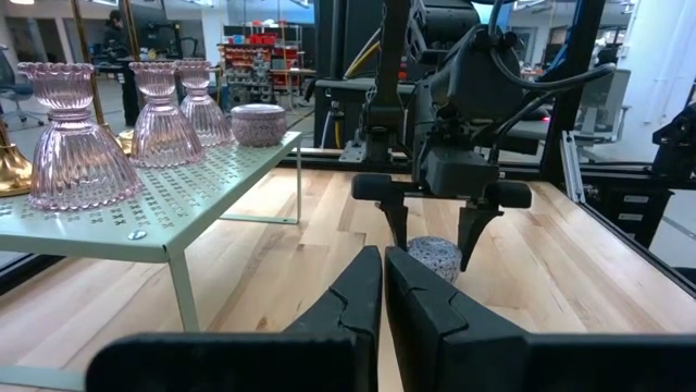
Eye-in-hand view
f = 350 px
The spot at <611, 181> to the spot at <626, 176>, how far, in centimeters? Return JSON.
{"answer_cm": 2.9}
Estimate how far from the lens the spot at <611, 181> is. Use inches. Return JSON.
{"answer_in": 23.7}
